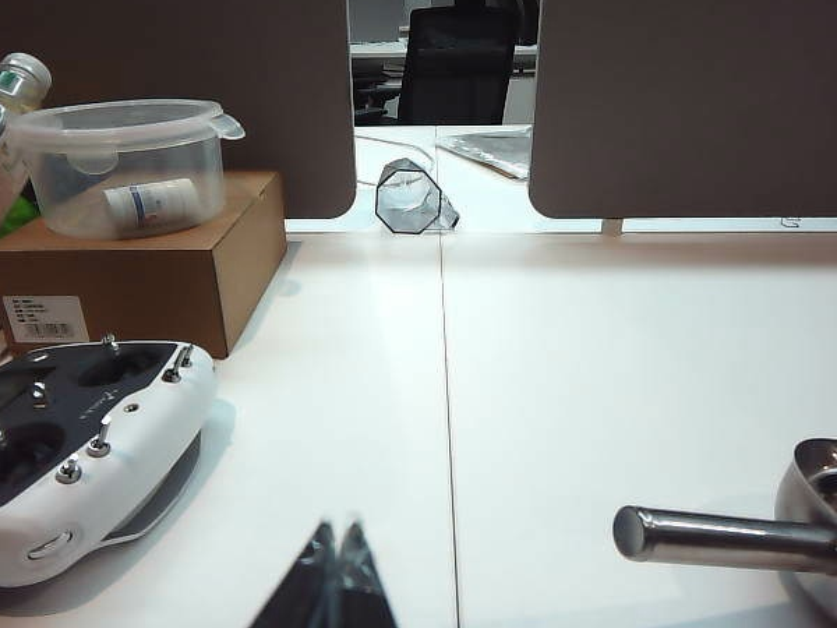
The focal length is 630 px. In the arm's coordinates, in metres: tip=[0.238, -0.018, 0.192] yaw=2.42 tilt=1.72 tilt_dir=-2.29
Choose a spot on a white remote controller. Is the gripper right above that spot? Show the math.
White remote controller: pixel (63, 441)
Spot straight below the gripper: below the picture
Error right in the picture ~ -0.163 m
Error up in the picture ~ 0.197 m
Picture right, in the arm's axes = (cos(yaw), sin(yaw)) = (cos(2.42), sin(2.42)) = (-0.751, 0.661)
Picture up, in the arm's axes = (-sin(yaw), cos(yaw)) = (-0.661, -0.751)
Move = error right * picture right + error up * picture up = -0.163 * (-0.751, 0.661) + 0.197 * (-0.661, -0.751) = (-0.008, -0.256) m
Target = tip + move = (0.238, -0.018) + (-0.008, -0.256) = (0.230, -0.274) m
Distance to move = sqrt((-0.008)**2 + (-0.256)**2) = 0.256 m
Lined up (within 0.02 m)? 0.256 >= 0.02, so no
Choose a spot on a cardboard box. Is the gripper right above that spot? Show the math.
Cardboard box: pixel (141, 258)
Spot straight below the gripper: below the picture
Error right in the picture ~ -0.186 m
Error up in the picture ~ 0.370 m
Picture right, in the arm's axes = (cos(yaw), sin(yaw)) = (cos(2.42), sin(2.42)) = (-0.751, 0.661)
Picture up, in the arm's axes = (-sin(yaw), cos(yaw)) = (-0.661, -0.751)
Move = error right * picture right + error up * picture up = -0.186 * (-0.751, 0.661) + 0.370 * (-0.661, -0.751) = (-0.105, -0.401) m
Target = tip + move = (0.238, -0.018) + (-0.105, -0.401) = (0.133, -0.419) m
Distance to move = sqrt((-0.105)**2 + (-0.401)**2) = 0.415 m
Lined up (within 0.02 m)? 0.415 >= 0.02, so no
